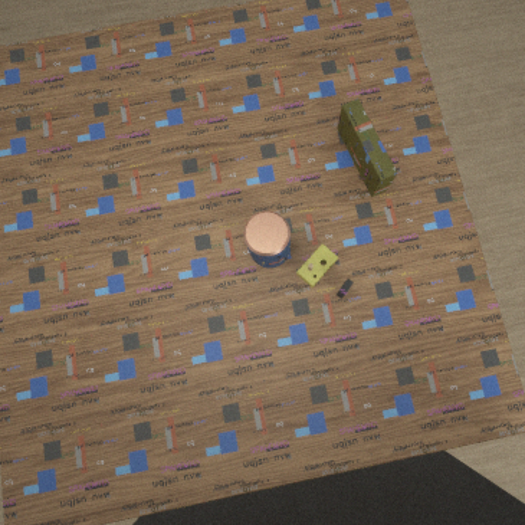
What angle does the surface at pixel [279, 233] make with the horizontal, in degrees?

2°.

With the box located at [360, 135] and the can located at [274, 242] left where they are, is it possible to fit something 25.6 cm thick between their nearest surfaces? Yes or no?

No.

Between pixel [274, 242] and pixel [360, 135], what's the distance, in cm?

24.2 cm.

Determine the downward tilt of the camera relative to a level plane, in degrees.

78°.

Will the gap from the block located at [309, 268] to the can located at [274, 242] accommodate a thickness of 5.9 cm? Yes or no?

No.

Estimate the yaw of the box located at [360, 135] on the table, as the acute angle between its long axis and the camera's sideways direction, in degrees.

67°.

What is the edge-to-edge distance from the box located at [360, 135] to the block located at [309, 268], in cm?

13.2 cm.

